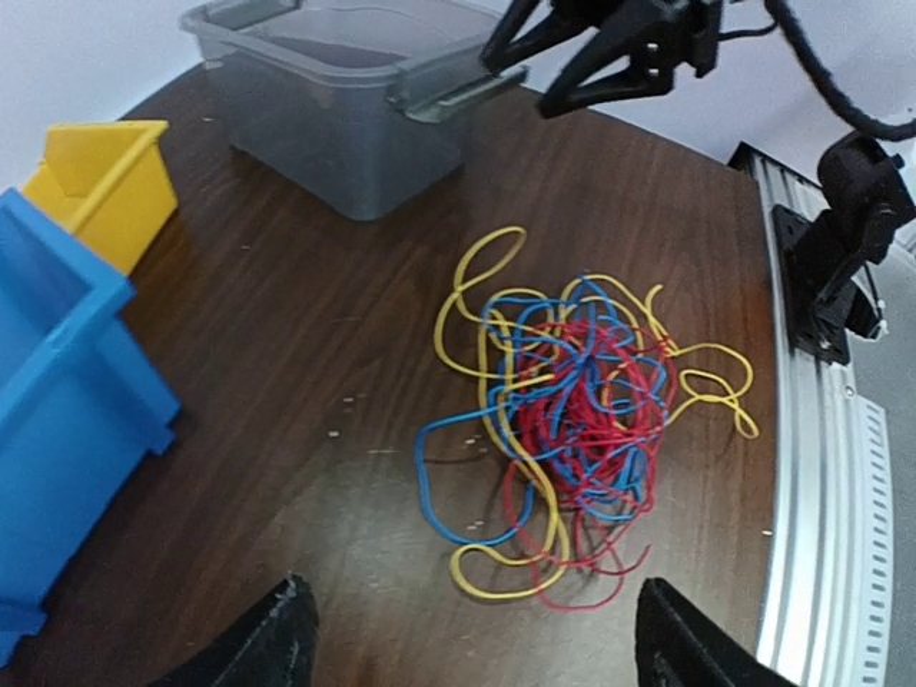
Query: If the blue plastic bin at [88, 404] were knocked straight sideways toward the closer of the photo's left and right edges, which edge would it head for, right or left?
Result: left
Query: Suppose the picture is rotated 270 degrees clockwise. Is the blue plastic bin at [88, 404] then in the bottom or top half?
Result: bottom
